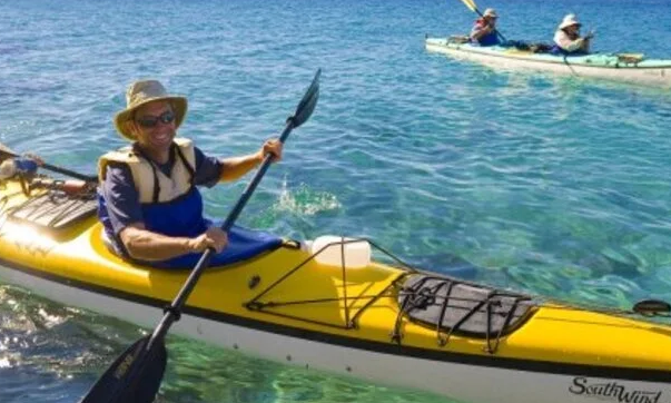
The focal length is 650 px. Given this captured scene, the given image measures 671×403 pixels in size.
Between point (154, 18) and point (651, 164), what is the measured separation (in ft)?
152

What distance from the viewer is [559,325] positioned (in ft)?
13.4

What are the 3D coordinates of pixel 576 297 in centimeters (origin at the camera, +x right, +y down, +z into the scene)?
(221, 88, 607)

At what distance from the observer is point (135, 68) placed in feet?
70.5

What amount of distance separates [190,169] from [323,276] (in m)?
1.29

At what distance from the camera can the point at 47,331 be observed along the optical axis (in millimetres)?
5453

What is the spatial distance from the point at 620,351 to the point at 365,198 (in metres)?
5.07

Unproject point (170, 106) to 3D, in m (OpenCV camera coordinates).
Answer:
(-1.19, -0.69, 4.62)

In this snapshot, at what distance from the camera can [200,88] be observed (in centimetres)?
1760

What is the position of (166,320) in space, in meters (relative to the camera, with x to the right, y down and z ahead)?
(-1.08, 0.76, 4.11)

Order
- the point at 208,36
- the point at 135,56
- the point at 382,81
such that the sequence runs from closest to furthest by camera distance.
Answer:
the point at 382,81
the point at 135,56
the point at 208,36

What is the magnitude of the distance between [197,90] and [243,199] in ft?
42.4

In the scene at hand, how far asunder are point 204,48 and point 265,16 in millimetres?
26260

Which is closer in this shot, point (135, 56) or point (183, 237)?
point (183, 237)

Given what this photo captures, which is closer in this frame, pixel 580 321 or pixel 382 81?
pixel 580 321

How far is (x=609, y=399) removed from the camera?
153 inches

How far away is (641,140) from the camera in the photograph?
39.2 feet

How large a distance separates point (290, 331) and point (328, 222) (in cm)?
344

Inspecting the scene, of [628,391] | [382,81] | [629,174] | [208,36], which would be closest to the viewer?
[628,391]

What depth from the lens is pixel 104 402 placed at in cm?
381

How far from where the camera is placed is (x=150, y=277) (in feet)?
15.9

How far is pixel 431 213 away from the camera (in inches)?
319

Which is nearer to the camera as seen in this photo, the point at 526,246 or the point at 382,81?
the point at 526,246
